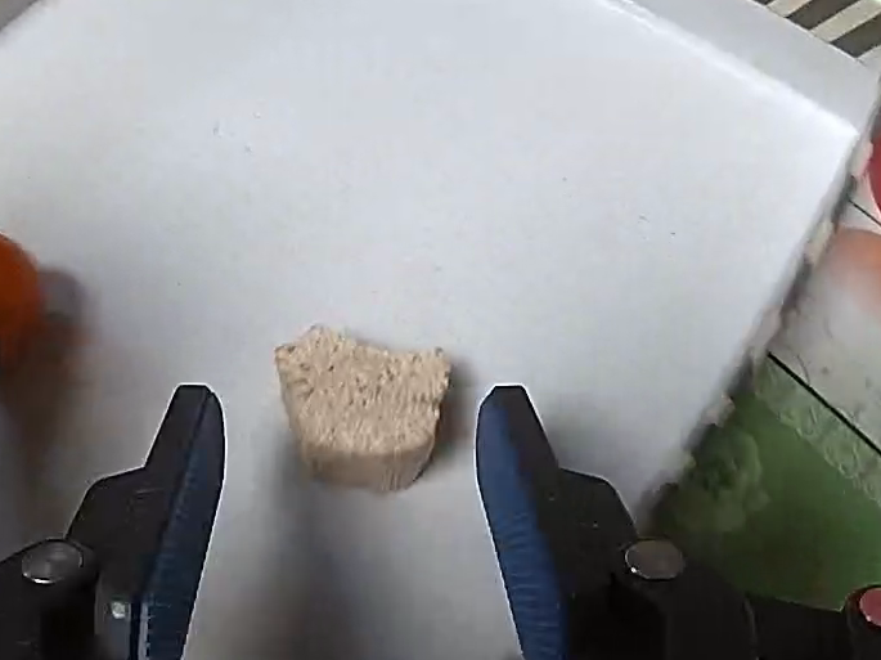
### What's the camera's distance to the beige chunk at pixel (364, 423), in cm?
about 13.1 cm

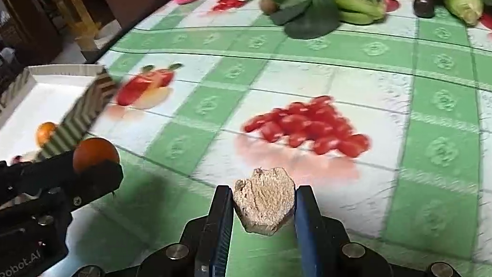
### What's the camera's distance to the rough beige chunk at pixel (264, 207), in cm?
about 11.2 cm

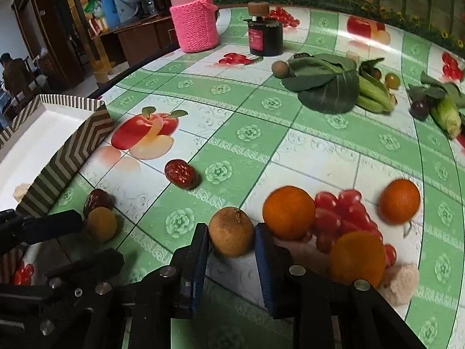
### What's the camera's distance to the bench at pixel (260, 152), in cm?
about 17.2 cm

